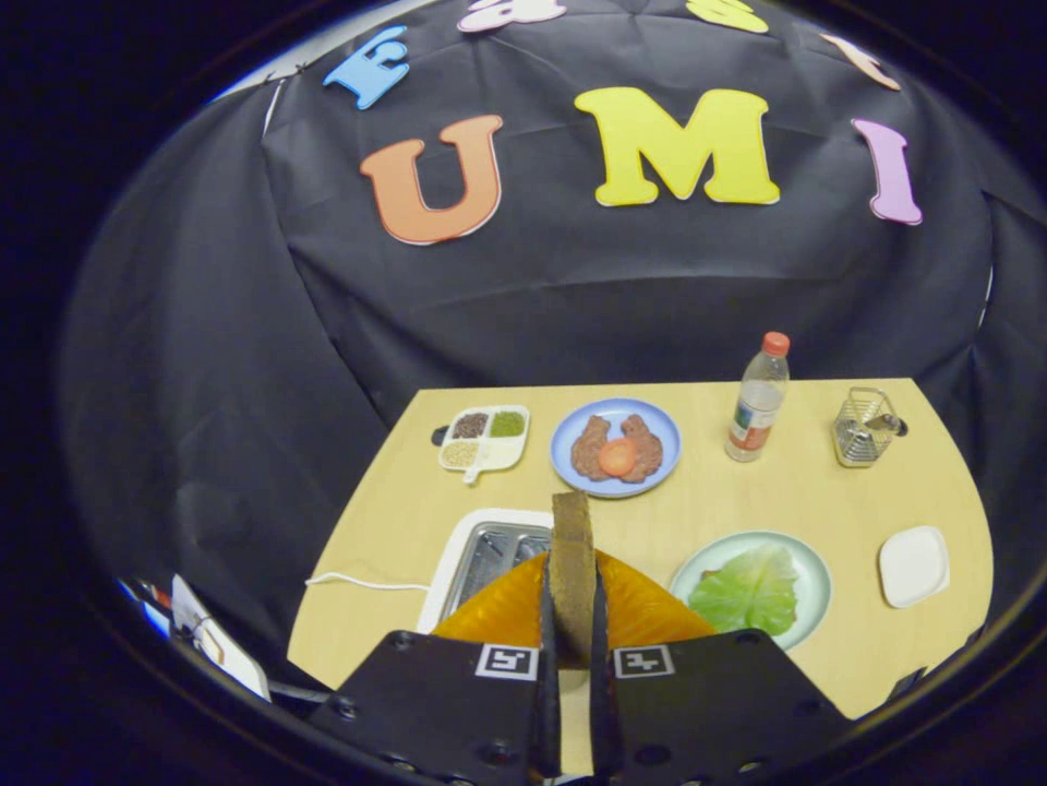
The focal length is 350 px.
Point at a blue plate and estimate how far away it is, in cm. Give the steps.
Location: (566, 437)
Opposite edges: (550, 447), (682, 447)
Size in the image = 682 - 550 = 132 px
Actual size ≈ 21.0 cm
Distance from the camera = focal length × actual size / size in the image = 350 × 21.0 / 132 = 55.7 cm
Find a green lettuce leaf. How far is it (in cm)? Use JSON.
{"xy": [748, 590], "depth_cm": 30.5}
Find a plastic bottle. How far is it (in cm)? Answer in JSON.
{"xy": [757, 401], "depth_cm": 41.6}
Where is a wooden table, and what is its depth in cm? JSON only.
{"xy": [829, 492], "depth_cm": 40.8}
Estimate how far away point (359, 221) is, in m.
0.565
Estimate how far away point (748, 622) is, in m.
0.272
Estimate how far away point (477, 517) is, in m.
0.307
